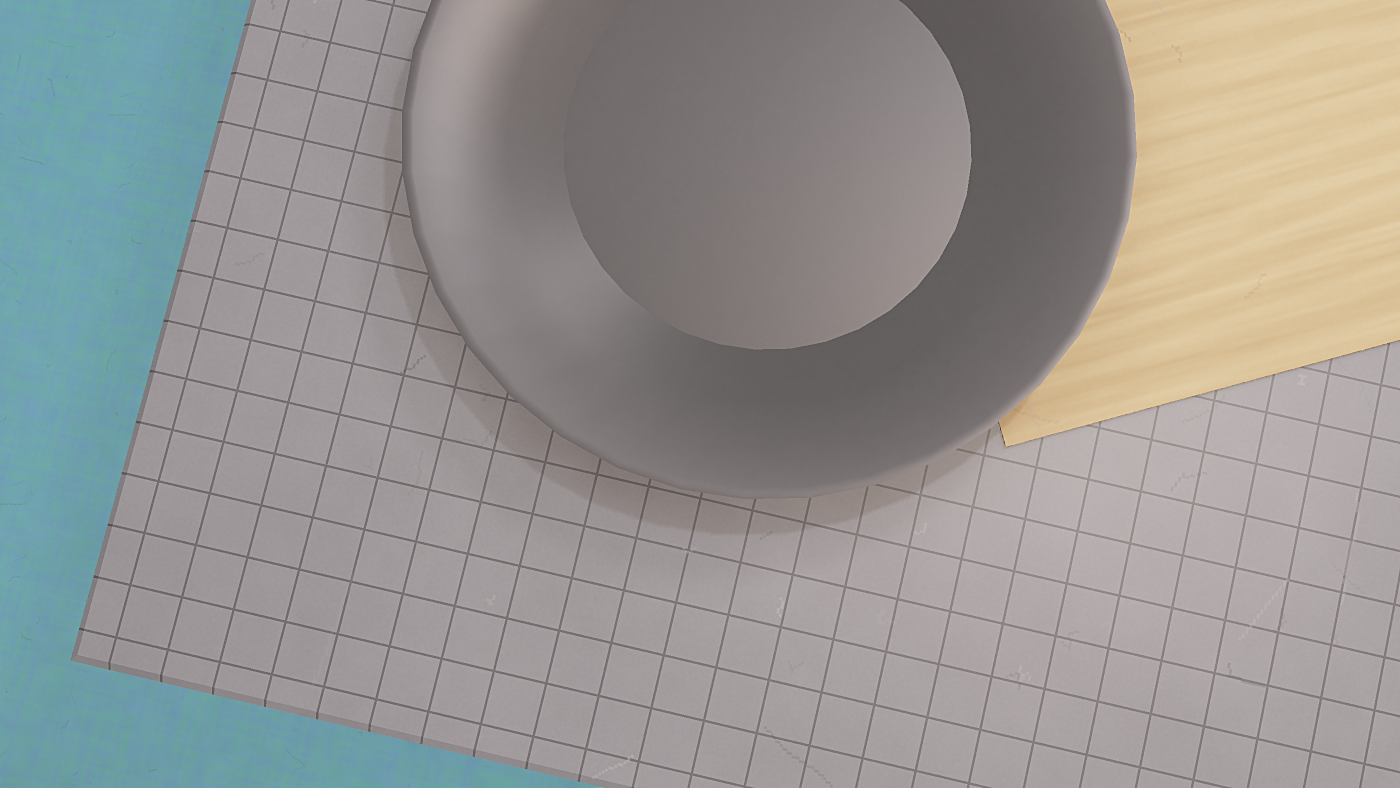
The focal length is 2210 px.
As far as I can tell, point (1378,126) is sixty-one centimetres from the camera.
The scene depth at point (329,431) is sixty centimetres.
Weighing point (86,119) against point (252,373) for camera distance, the nearer is point (252,373).
Along the camera's viewing axis, point (965,246) is sixty centimetres out.
In this image, the depth of point (917,148) is roughly sixty-one centimetres.
In the real scene, point (965,246) and point (86,119) are separated by ninety-nine centimetres, point to point.
